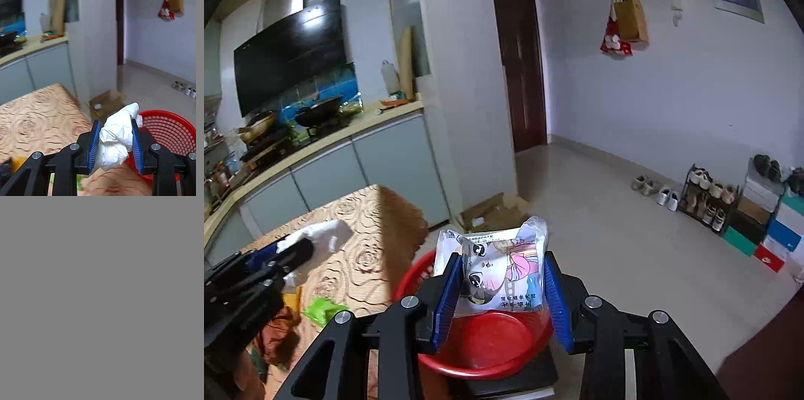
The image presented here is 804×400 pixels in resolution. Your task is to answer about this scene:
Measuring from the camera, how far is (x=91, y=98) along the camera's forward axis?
109.5 centimetres

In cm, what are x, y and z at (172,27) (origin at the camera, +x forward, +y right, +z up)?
(135.7, 104.9, 101.8)

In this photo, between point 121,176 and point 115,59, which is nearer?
point 121,176

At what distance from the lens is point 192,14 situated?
101.2cm

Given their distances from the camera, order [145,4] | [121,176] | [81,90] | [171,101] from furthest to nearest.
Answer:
1. [145,4]
2. [171,101]
3. [81,90]
4. [121,176]

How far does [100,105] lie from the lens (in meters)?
1.106

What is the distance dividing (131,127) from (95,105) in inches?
39.86

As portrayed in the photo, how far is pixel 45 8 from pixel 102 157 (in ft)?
5.337

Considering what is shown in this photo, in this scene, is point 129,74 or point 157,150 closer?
point 157,150

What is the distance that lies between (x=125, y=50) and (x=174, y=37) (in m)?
1.056

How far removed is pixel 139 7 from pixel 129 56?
99.2 cm

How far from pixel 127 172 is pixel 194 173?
0.179m

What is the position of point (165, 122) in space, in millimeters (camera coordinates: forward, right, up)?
(322, 192, -74)

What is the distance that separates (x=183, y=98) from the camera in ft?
4.463

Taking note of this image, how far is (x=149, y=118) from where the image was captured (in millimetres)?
329

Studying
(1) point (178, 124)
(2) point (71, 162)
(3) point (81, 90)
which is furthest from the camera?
(3) point (81, 90)

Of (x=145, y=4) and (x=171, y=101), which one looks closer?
(x=171, y=101)

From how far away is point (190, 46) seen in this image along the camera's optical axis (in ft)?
4.178

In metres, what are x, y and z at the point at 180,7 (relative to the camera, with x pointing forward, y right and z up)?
(1.035, 1.029, 1.172)

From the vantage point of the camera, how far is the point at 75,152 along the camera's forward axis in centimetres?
7.3

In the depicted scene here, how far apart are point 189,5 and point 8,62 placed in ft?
6.900

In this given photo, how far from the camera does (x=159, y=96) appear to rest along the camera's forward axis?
4.769 ft

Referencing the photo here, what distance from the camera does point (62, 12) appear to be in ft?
2.751
